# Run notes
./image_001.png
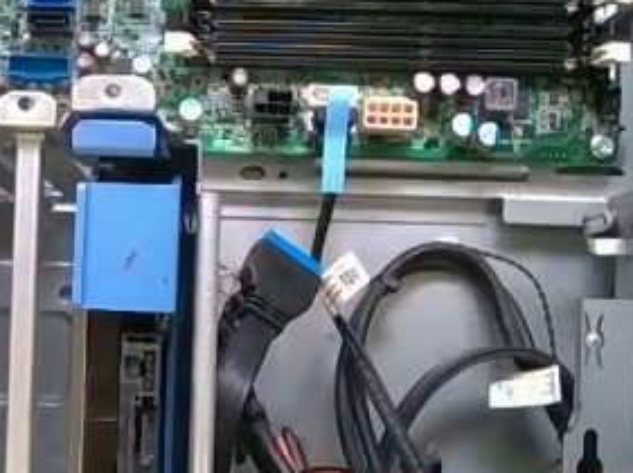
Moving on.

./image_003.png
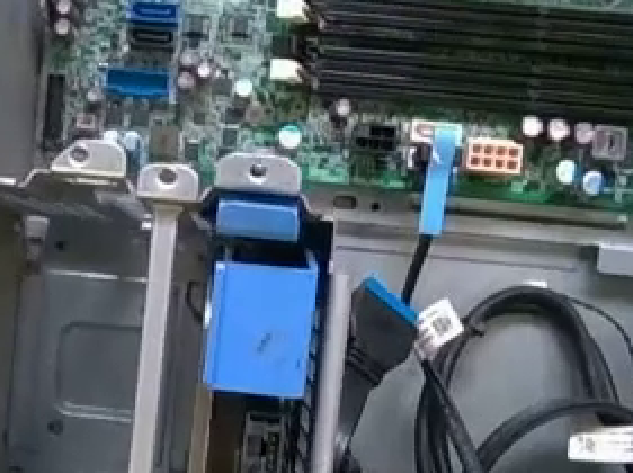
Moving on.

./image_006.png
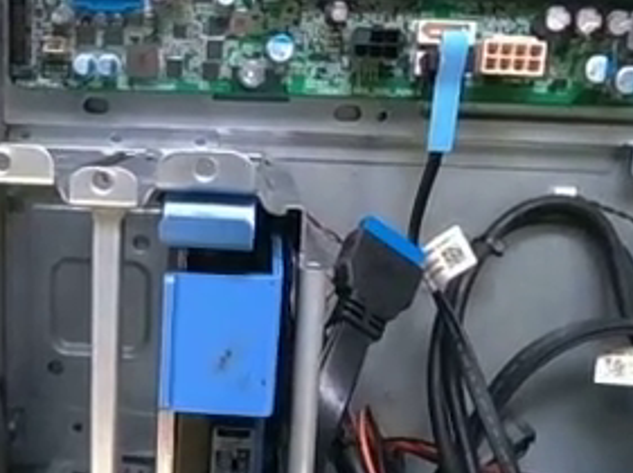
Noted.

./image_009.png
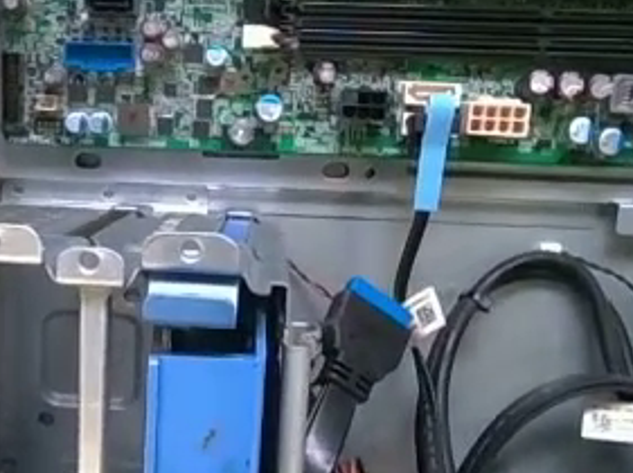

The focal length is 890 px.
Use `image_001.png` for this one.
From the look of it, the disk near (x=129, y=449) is 0.18m from the camera.
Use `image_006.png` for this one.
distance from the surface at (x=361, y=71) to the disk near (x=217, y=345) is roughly 0.16m
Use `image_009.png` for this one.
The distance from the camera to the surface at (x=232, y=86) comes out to 0.30m.
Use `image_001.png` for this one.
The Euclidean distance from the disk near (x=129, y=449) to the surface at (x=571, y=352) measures 0.22m.
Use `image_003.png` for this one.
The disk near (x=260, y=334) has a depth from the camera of 0.18m.
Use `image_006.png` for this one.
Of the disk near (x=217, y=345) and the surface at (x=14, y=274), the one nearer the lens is the disk near (x=217, y=345).
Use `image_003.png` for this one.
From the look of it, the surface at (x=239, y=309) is 0.18m from the camera.
